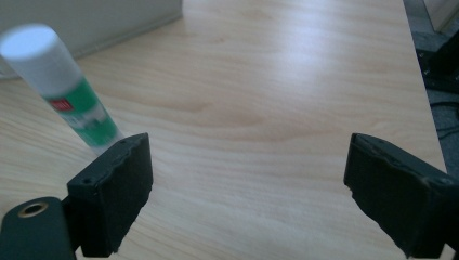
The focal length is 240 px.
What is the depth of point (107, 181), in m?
0.07
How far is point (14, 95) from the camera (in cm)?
21.8
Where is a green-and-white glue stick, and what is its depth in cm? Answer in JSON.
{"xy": [34, 51], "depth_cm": 10.8}
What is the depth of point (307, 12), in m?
0.31
